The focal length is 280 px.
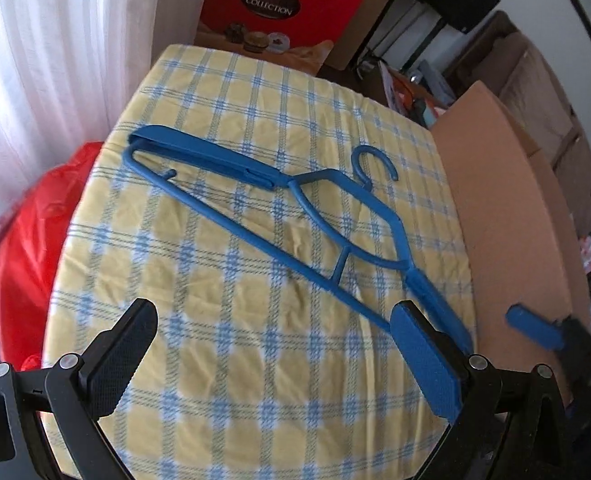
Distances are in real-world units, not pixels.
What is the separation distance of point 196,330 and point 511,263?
0.288 metres

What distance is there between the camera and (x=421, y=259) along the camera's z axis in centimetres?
24.8

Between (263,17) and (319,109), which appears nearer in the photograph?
(319,109)

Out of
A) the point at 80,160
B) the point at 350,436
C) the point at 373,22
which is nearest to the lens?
the point at 350,436

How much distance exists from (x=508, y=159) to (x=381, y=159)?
0.150m

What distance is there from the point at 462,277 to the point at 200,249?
26.3cm

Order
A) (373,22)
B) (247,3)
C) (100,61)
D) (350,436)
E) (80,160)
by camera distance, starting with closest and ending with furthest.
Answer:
(350,436) → (100,61) → (80,160) → (247,3) → (373,22)

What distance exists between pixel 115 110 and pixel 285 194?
25.6 cm

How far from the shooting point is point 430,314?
0.720 ft

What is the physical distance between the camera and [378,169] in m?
0.267

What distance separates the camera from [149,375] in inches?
5.21

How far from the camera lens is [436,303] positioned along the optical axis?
21.2cm

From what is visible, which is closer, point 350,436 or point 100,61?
point 350,436

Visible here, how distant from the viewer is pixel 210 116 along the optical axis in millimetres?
213

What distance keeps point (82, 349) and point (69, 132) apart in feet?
0.971

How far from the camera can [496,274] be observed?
24.0 cm

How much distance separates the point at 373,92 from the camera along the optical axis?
2.087 feet

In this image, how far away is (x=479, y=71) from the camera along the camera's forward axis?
0.785m

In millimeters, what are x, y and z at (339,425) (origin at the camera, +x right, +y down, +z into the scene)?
(33, 127, 161)

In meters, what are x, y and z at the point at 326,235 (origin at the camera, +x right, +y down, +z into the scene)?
(0.022, -0.003, 0.196)

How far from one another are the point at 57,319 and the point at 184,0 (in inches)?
15.83

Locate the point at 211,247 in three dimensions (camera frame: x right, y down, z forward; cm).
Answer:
(-5.3, 0.5, 17.4)
